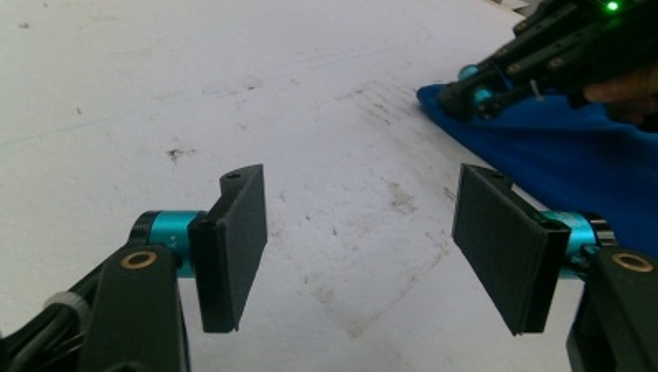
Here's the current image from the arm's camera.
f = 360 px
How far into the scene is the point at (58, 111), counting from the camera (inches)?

Roughly 7 in.

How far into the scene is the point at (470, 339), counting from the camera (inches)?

Roughly 6 in.

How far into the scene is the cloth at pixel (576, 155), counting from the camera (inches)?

Roughly 10 in.

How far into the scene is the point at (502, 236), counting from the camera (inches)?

Roughly 3 in.

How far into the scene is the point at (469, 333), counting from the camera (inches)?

Roughly 6 in.

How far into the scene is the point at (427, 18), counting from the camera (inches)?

Roughly 16 in.

